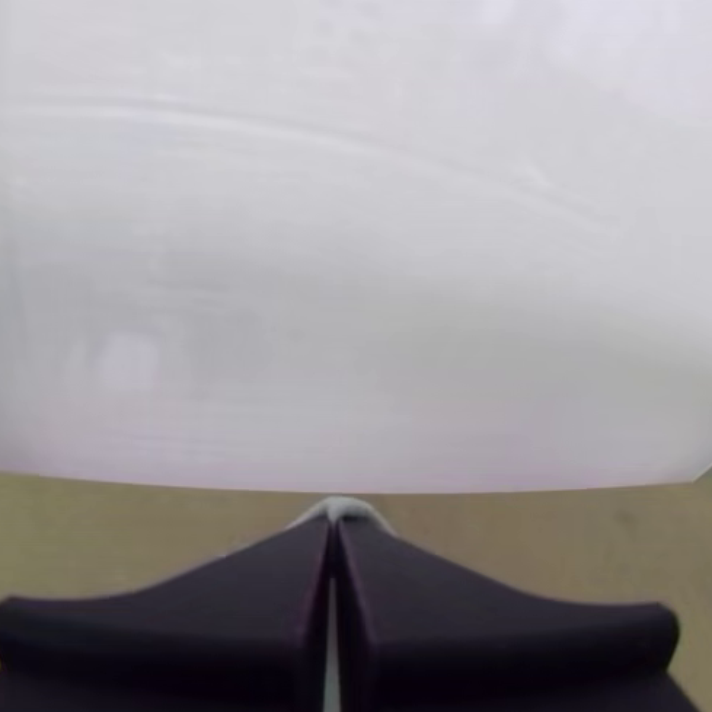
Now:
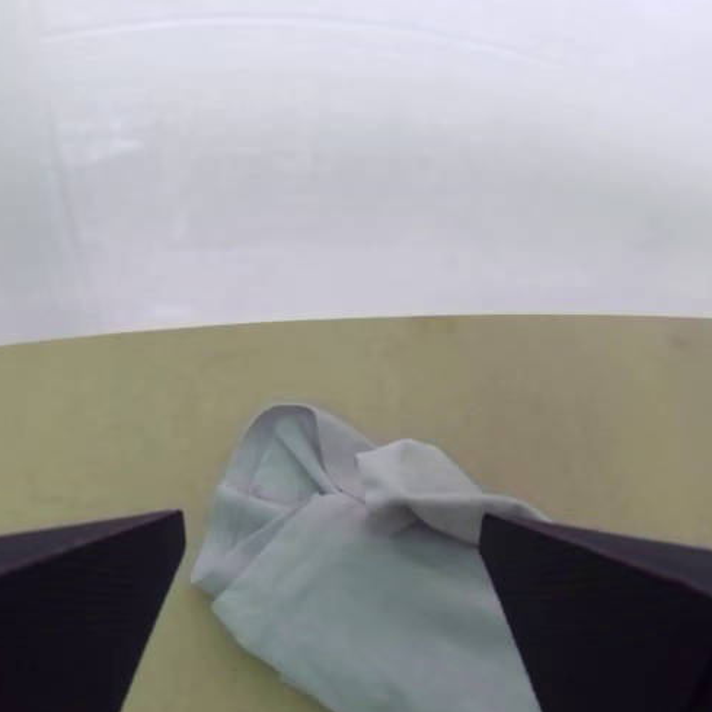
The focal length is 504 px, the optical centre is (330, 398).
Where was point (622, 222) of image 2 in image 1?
[590, 379]
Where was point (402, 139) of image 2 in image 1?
[365, 288]
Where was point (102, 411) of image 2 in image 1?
[11, 556]
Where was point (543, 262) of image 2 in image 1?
[499, 414]
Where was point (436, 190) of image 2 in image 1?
[394, 341]
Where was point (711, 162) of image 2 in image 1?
[697, 322]
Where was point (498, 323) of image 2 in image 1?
[435, 500]
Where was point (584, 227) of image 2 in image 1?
[548, 384]
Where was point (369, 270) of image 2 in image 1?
[311, 410]
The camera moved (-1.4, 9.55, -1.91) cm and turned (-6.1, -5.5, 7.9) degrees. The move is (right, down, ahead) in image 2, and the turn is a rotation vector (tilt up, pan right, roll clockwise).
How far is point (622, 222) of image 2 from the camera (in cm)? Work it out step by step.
In image 1: (590, 379)
Lens distortion: too large to triangulate
Depth by eye: about 52.3 cm
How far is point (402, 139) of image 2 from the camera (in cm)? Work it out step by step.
In image 1: (365, 288)
Lens distortion: too large to triangulate
Depth by eye: about 40.6 cm
